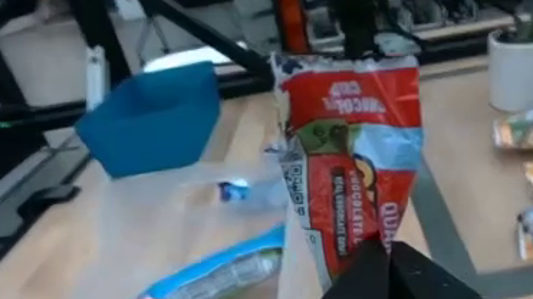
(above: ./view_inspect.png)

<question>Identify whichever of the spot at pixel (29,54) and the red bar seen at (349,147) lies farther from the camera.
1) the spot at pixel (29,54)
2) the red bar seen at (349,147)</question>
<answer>1</answer>
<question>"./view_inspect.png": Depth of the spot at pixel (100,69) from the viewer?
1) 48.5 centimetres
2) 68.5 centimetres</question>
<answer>2</answer>
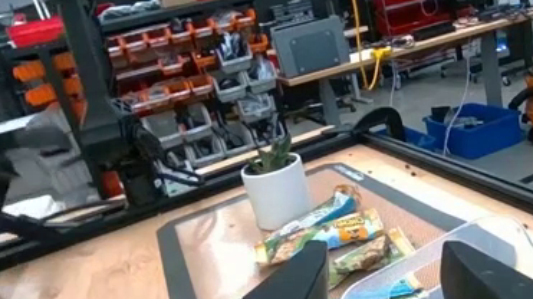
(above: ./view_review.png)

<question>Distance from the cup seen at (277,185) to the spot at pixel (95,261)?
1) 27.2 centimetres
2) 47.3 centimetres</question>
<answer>1</answer>
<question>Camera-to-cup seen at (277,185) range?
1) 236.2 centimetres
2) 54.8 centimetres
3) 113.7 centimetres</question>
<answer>2</answer>
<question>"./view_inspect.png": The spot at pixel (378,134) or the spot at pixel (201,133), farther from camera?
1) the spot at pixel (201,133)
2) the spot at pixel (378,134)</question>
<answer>1</answer>
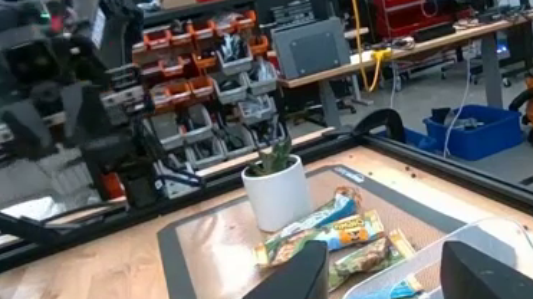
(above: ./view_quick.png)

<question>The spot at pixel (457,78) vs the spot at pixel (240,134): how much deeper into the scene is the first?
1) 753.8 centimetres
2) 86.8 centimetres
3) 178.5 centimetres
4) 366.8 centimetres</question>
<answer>3</answer>
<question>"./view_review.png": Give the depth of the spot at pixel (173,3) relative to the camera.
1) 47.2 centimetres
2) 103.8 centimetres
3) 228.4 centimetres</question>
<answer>3</answer>
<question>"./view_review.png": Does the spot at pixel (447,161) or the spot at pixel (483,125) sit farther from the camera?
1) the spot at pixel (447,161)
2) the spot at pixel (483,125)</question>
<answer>2</answer>
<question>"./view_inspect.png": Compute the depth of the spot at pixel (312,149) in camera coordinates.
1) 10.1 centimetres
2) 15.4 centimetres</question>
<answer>1</answer>
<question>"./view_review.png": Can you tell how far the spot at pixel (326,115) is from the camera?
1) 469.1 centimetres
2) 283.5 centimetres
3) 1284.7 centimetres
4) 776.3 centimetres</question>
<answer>2</answer>
